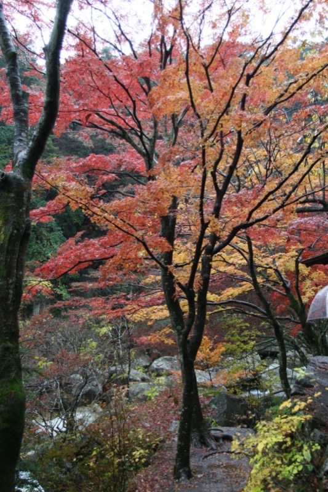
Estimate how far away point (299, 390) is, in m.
4.832
